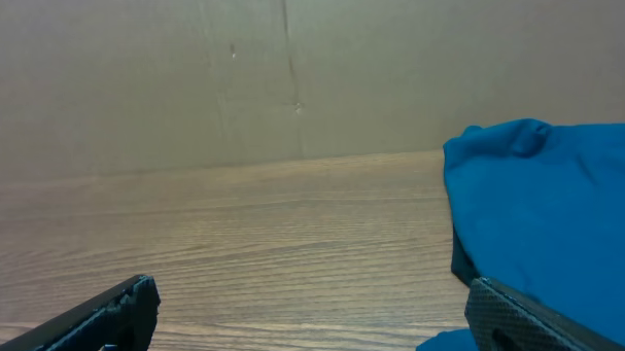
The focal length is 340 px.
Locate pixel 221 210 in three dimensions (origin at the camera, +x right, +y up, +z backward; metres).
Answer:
(-0.139, -0.054, -0.512)

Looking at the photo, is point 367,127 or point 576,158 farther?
point 367,127

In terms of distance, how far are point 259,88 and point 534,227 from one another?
1.528ft

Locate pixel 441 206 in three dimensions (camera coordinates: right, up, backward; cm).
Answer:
(17.1, -4.1, -44.5)

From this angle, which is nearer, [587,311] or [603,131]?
[587,311]

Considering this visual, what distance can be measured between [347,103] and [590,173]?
36.2 centimetres

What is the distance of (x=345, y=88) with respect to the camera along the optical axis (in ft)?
1.924

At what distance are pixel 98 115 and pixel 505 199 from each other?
2.362ft

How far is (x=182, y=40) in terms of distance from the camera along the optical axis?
1.898 feet

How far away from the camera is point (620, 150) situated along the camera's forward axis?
417 millimetres

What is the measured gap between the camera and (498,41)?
0.531m

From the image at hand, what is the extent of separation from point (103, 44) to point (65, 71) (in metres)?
0.101

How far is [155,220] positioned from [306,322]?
12.41 inches

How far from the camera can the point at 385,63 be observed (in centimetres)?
56.2

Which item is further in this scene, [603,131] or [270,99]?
[270,99]

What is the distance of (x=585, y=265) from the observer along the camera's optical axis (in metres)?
0.306

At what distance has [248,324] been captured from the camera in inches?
12.40

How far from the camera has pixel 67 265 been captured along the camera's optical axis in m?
0.435

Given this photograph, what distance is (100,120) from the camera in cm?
65.8

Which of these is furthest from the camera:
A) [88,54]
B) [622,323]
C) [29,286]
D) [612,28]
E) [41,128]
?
[41,128]

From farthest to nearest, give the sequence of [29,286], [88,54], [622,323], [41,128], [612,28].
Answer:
[41,128] → [88,54] → [612,28] → [29,286] → [622,323]

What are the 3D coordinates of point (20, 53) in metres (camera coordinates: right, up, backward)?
(-0.545, 0.229, -0.614)

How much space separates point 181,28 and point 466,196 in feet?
1.730
